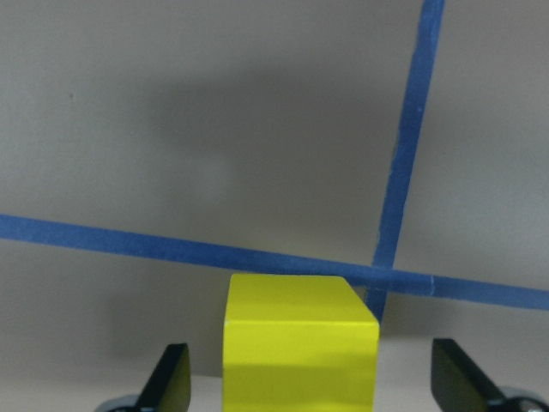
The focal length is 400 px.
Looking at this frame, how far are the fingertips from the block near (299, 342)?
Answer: 4.1 cm
